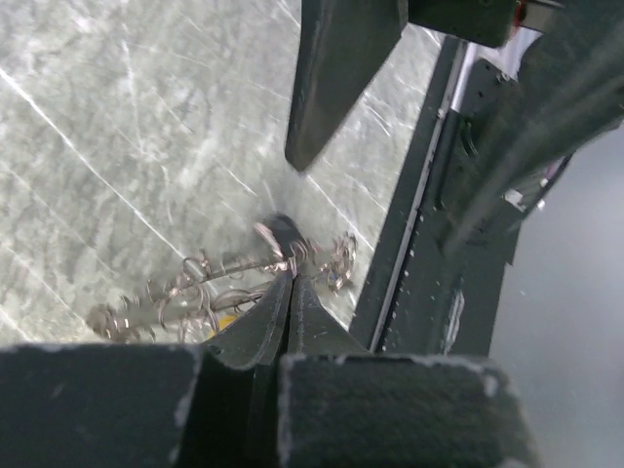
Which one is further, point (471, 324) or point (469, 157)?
point (469, 157)

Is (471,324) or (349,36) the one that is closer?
(349,36)

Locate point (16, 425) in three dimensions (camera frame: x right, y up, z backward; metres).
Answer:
(-0.023, -0.015, -0.030)

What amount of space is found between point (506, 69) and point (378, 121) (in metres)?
0.199

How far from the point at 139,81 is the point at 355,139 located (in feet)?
0.628

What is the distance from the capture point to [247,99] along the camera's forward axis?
12.99 inches

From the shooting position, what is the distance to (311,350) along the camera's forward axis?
0.250 feet

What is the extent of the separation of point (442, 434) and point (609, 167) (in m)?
0.626

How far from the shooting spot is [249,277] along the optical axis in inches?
11.99

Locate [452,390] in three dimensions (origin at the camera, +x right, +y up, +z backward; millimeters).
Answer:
(12, -13, -31)

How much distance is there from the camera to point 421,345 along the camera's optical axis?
0.350 metres

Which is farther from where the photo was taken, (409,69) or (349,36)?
(409,69)

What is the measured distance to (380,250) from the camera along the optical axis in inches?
14.04

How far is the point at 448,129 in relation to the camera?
40.8 centimetres

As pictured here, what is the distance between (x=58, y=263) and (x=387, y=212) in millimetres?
271

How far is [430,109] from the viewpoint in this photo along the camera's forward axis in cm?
41.1

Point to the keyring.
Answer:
(210, 273)

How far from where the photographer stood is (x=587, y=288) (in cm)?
44.8
